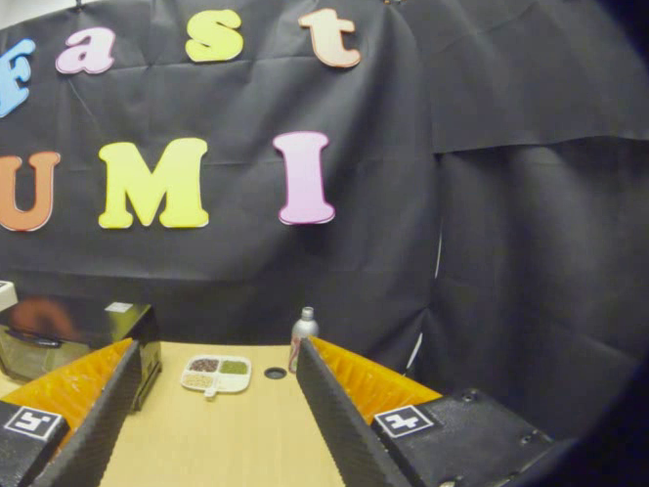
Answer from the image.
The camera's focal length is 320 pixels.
The distance from the camera to pixel [184, 97] comes out to 770 millimeters.
The distance between the lens and pixel [226, 4] is 749 millimeters.
Relative to the camera, pixel [350, 66] is deeper than the oven at [64, 338] by 486 millimeters.
Of the two, the table at [276, 373] and pixel [264, 222], the one nearest the camera is the table at [276, 373].
The direct distance between the table at [276, 373] and the oven at [64, 338] works out to 477 millimeters.
The picture puts pixel [226, 137] at a depth of 817 millimeters.
Measured from the camera, pixel [159, 252] is 806 millimeters away.
